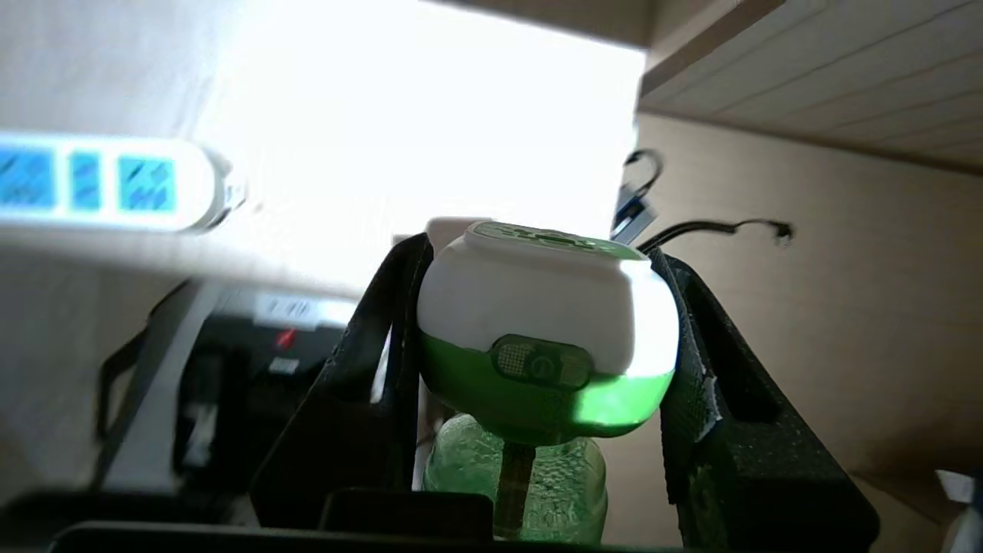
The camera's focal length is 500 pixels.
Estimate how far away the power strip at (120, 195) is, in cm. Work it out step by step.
Physical size ≈ 5.5 cm
Edge pixels: (119, 228), (123, 137)
Size in the image = √((123 - 119)² + (228 - 137)²) = 91 px
Distance from the camera = focal length × physical size / size in the image = 500 × 5.5 / 91 = 30.2 cm
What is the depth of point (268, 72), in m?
0.329
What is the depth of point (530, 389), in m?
0.087
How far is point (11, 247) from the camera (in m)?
0.326
